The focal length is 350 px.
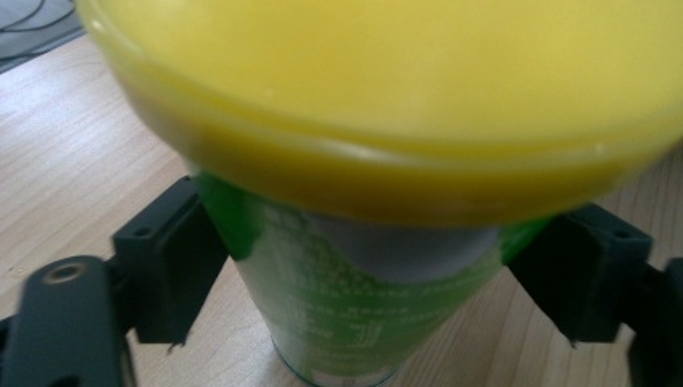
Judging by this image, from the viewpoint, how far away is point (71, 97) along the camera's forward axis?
0.244m

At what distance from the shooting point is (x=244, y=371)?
0.148 meters

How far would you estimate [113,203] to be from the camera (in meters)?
0.194

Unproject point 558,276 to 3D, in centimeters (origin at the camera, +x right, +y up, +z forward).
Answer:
(5.0, -1.9, 8.0)

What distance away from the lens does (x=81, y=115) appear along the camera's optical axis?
0.766 ft

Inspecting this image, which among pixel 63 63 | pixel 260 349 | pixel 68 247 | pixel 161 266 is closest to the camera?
pixel 161 266

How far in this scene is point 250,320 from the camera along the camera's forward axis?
0.160 m

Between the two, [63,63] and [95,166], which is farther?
[63,63]

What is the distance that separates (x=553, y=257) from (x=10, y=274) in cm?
22.8

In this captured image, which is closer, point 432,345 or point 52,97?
point 432,345

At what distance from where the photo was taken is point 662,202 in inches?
8.32

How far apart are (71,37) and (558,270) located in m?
1.800

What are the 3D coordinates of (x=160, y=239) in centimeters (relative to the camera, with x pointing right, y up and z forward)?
(-3.6, -0.9, 7.0)

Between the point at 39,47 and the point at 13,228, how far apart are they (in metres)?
1.596

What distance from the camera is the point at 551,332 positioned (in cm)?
16.2

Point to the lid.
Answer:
(379, 89)

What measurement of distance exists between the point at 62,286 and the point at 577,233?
0.101 meters

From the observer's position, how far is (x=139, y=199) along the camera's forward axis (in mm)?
197
